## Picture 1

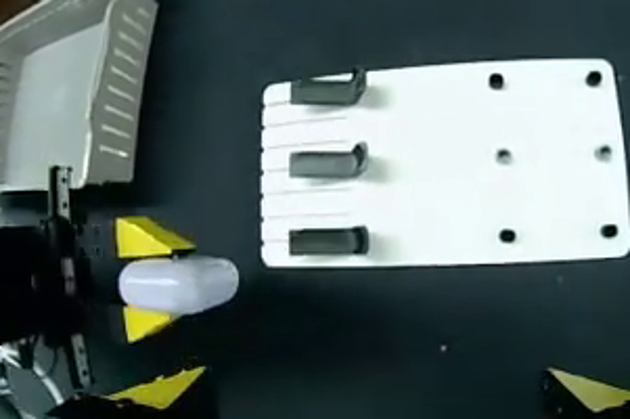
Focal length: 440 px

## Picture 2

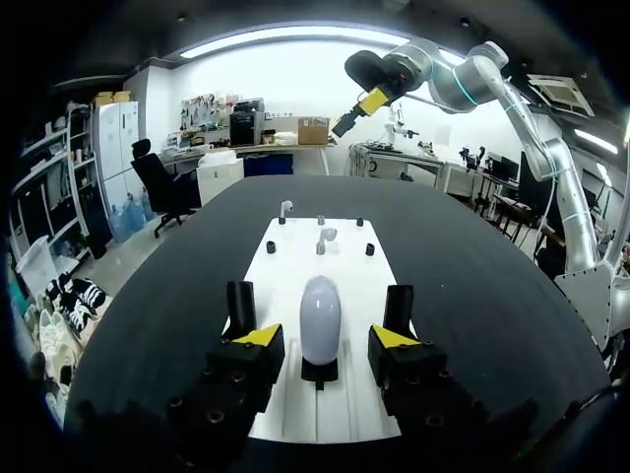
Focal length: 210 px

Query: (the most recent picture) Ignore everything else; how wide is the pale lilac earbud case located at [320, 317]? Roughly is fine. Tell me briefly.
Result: About 0.02m.
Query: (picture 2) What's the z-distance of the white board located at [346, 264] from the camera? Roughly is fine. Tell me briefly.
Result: Roughly 0.23m from the viewpoint.
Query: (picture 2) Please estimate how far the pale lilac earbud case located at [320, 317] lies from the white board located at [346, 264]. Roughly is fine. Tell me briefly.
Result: Around 0.13m, point to point.
